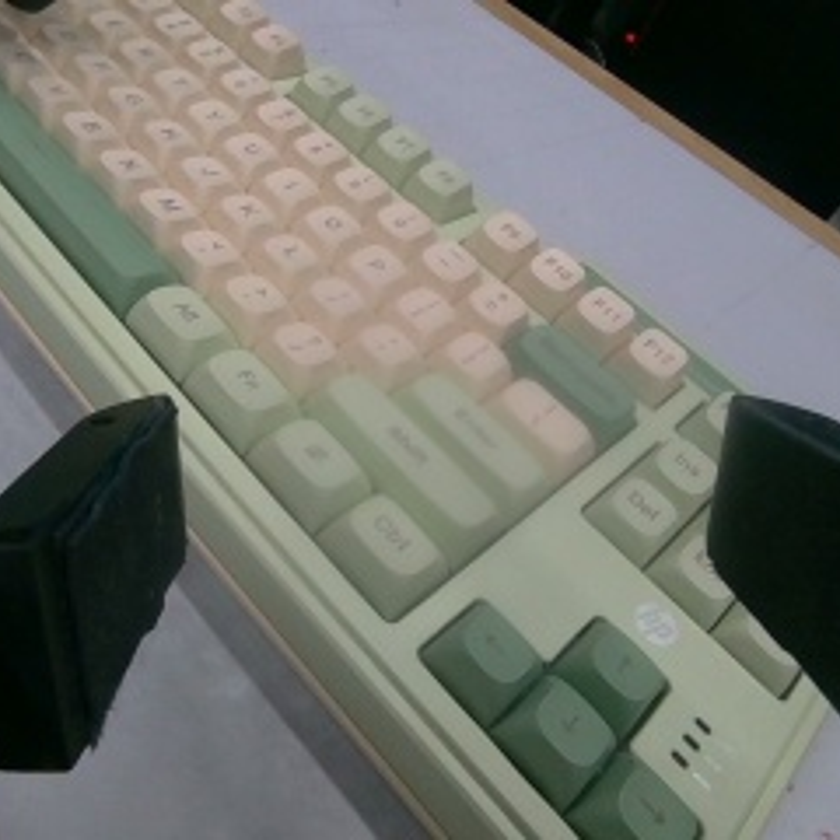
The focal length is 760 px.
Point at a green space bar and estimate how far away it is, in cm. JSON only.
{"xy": [92, 232], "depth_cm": 18.3}
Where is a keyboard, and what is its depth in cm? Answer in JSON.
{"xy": [453, 411], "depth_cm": 17.9}
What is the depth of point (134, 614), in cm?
8.3
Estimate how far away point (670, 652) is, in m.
0.161
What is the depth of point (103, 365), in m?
0.170
